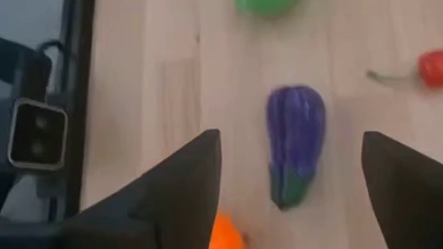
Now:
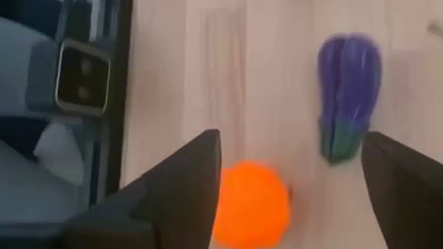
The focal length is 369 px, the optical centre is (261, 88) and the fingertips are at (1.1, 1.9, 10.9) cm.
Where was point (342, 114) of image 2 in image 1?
[290, 161]
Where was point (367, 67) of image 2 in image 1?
[312, 114]
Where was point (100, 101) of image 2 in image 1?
[56, 156]
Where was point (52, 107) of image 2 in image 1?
[6, 165]
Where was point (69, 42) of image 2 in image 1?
[24, 100]
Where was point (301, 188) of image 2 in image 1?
[255, 235]
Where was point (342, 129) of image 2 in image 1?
[290, 175]
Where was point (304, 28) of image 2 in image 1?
[255, 78]
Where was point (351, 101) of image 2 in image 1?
[298, 148]
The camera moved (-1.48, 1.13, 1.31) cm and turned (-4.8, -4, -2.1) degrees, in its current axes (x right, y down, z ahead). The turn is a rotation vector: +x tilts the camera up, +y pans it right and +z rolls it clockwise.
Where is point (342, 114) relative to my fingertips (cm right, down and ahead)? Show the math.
In image 1: (290, 161)
Lens distortion: small
With the camera's turn undone = (290, 161) rotated by (4.8, 4, 2.1) degrees = (313, 131)
Parallax in x = 313 − 342 = -29 px
Pixels from centre = 313 − 261 = 52 px
Depth = (focal length × move right − pixels from centre × move ahead) ÷ parallax = (369 × (-1.48) − 52 × 1.31) ÷ (-29) = (-546.12 − 68.12) ÷ (-29) = -614.24 ÷ (-29) = 21.2 cm
Right of the camera = (x − centre x) × depth ÷ focal length = (342 − 261) × 21.2 ÷ 369 = 4.7 cm
Down from the camera = (y − centre y) × depth ÷ focal length = (114 − 88) × 21.2 ÷ 369 = 1.5 cm
From the fingertips = (right, down, depth) − fingertips = (4.7, 1.5, 21.2) − (1.1, 1.9, 10.9) = (3.6, -0.4, 10.3) cm
Between the fingers? no
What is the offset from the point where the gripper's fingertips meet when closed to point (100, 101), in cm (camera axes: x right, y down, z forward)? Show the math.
In image 1: (56, 156)
Lens distortion: small
With the camera's turn undone = (56, 156) rotated by (4.8, 4, 2.1) degrees = (89, 116)
Parallax in y = 116 − 101 = 15 px
Pixels from centre = 116 − 88 = 28 px
Depth = (focal length × move down − pixels from centre × move ahead) ÷ parallax = (369 × 1.13 − 28 × 1.31) ÷ 15 = (416.97 − 36.68) ÷ 15 = 380.29 ÷ 15 = 25.4 cm
Right of the camera = (x − centre x) × depth ÷ focal length = (100 − 261) × 25.4 ÷ 369 = -11.1 cm
Down from the camera = (y − centre y) × depth ÷ focal length = (101 − 88) × 25.4 ÷ 369 = 0.9 cm
From the fingertips = (right, down, depth) − fingertips = (-11.1, 0.9, 25.4) − (1.1, 1.9, 10.9) = (-12.2, -1.0, 14.5) cm
Between the fingers? no
